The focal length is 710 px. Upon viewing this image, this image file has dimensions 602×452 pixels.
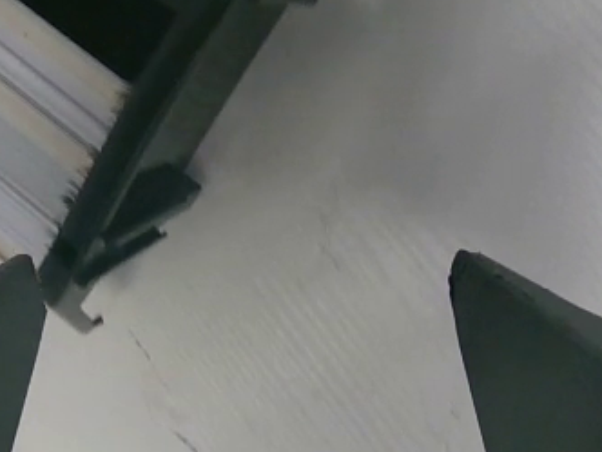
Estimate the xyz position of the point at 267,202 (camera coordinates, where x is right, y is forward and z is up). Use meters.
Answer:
(-0.013, 0.265, 0.010)

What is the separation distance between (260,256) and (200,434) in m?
0.082

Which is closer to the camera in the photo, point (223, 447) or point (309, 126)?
point (309, 126)

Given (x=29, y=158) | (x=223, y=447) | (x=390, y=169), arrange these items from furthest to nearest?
(x=223, y=447) → (x=390, y=169) → (x=29, y=158)

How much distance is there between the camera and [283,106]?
25.4 centimetres

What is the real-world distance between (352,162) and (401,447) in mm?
106

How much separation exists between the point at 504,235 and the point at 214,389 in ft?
0.424

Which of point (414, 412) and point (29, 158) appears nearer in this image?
point (29, 158)

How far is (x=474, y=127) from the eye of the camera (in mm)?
236

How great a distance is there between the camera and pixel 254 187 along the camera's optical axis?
265 mm

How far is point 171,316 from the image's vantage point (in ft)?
0.945

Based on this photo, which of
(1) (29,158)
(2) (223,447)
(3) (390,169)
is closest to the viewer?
(1) (29,158)

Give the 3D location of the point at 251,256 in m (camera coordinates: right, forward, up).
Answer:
(-0.019, 0.271, -0.011)

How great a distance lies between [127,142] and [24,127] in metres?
0.061

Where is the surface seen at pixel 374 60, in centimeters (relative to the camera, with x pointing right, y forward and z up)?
(2.5, 24.2, 5.7)

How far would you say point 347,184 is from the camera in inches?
9.98

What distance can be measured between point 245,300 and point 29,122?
107 mm

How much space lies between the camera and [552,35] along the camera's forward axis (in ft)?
0.735

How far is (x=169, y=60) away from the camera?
16.3 centimetres

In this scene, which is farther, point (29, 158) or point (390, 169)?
point (390, 169)

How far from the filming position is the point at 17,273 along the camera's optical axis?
0.426ft

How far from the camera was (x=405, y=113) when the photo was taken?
0.242 metres

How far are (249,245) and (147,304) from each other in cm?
5.3
